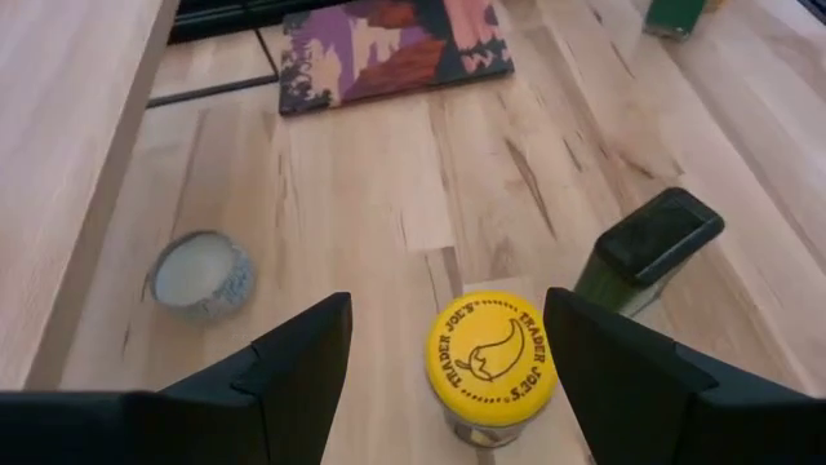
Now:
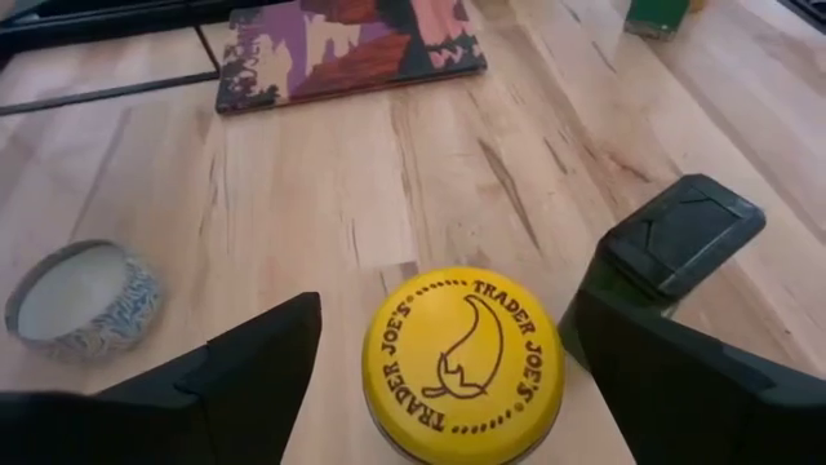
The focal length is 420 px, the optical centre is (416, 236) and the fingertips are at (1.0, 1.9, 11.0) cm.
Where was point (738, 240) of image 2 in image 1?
[701, 240]
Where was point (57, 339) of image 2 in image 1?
[189, 305]
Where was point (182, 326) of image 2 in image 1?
[271, 298]
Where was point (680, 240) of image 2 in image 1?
[656, 241]
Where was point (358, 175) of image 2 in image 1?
[403, 171]
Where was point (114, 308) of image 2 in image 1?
[227, 282]
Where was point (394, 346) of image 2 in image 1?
[452, 326]
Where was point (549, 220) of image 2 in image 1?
[563, 212]
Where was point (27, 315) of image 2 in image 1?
[162, 285]
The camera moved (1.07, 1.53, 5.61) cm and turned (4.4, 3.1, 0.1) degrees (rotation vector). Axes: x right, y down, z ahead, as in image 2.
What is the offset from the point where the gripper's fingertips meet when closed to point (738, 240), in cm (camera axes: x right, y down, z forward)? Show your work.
Same point in image 1: (701, 240)
Lens distortion: small
Without the rotation = (701, 240) rotated by (-4.4, -3.1, -0.1) degrees = (670, 271)
Parallax in x = 670 - 738 = -68 px
Pixels from centre = 670 - 416 = 254 px
Depth = (focal length * move right - pixels from centre * move ahead) / parallax = (420 * 1.07 - 254 * 5.61) / (-68) = (449.4 - 1424.94) / (-68) = -975.54 / (-68) = 14.3 cm
Right of the camera = (x - centre x) * depth / focal length = (738 - 416) * 14.3 / 420 = 11.0 cm
Down from the camera = (y - centre y) * depth / focal length = (240 - 236) * 14.3 / 420 = 0.1 cm
From the fingertips = (right, down, depth) - fingertips = (11.0, 0.1, 14.3) - (1.0, 1.9, 11.0) = (10.0, -1.8, 3.3) cm
Between the fingers? no
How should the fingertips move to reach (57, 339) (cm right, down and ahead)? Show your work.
Same point in image 1: (189, 305)
Lens distortion: small
Without the rotation = (189, 305) rotated by (-4.4, -3.1, -0.1) degrees = (155, 342)
Parallax in x = 155 - 57 = 98 px
Pixels from centre = 155 - 416 = -261 px
Depth = (focal length * move right - pixels from centre * move ahead) / parallax = (420 * 1.07 - (-261) * 5.61) / 98 = (449.4 - (-1464.21)) / 98 = 1913.61 / 98 = 19.5 cm
Right of the camera: about -16.9 cm
Down from the camera: about 4.8 cm
From the fingertips = (right, down, depth) - fingertips = (-16.9, 4.8, 19.5) - (1.0, 1.9, 11.0) = (-17.9, 2.9, 8.5) cm
Between the fingers? no
